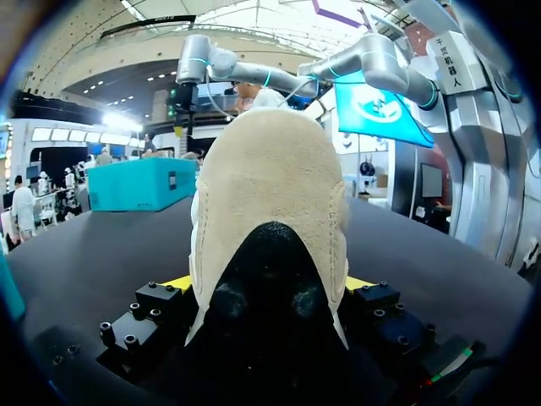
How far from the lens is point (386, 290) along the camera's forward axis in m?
0.068

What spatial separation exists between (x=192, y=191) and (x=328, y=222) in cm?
69.0

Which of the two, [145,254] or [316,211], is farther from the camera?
[145,254]

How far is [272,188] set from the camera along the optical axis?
0.069 metres

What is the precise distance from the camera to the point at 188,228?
294 millimetres

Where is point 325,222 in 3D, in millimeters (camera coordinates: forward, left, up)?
(70, -23, -6)

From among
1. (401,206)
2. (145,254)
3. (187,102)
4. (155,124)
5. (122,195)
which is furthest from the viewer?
(155,124)

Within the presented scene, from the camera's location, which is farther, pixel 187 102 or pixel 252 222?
pixel 187 102

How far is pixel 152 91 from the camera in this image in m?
4.457

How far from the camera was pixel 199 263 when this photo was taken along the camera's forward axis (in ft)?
0.226

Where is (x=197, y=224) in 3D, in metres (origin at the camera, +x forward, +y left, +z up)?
(0.072, 0.030, -0.007)

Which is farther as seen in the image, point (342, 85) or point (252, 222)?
point (342, 85)

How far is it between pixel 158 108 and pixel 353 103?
22.629ft

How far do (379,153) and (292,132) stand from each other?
3.720 metres

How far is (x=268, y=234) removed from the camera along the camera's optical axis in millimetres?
65

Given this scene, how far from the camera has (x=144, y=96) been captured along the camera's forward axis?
4.359 m

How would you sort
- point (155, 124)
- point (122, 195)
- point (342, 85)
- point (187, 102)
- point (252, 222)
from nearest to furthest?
point (252, 222)
point (122, 195)
point (187, 102)
point (342, 85)
point (155, 124)

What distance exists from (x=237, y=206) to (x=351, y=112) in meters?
1.572

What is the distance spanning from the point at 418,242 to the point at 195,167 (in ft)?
2.597

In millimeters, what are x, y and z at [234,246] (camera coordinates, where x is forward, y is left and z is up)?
(67, 13, -15)

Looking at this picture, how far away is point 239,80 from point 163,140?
6.773 metres

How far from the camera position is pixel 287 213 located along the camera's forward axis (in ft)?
0.225

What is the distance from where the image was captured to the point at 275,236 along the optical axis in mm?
65
